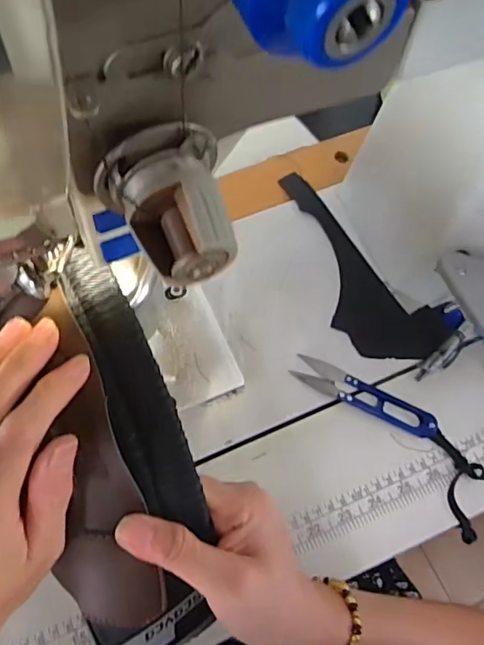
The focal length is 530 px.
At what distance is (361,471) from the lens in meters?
0.405

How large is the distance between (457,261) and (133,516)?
0.917 ft

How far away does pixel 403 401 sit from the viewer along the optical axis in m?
0.429

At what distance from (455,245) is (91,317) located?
0.265m

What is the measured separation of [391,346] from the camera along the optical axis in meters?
0.452

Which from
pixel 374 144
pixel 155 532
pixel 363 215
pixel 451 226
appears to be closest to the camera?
pixel 155 532

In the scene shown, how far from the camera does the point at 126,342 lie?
9.34 inches

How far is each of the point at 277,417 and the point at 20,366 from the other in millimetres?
242

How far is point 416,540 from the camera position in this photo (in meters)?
0.382

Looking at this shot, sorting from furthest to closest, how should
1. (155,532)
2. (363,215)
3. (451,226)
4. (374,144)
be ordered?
(363,215), (374,144), (451,226), (155,532)

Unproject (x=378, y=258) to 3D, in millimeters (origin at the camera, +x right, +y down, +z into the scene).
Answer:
(118, -55, 469)

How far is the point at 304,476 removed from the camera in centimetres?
40.1

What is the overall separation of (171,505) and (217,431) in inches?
6.85

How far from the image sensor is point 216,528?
244 mm

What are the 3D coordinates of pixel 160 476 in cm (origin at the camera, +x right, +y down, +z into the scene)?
(-3.7, 7.1, 23.7)

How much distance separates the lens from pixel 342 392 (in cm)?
42.6

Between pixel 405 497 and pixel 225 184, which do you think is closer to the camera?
pixel 405 497

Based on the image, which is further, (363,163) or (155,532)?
(363,163)

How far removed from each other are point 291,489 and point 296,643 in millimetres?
137

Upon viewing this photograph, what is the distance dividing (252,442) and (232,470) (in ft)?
0.088

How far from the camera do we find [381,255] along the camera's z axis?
46.3 centimetres

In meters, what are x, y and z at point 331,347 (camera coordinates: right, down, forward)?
(0.074, 0.021, 0.445)

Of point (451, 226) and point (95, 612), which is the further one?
point (451, 226)
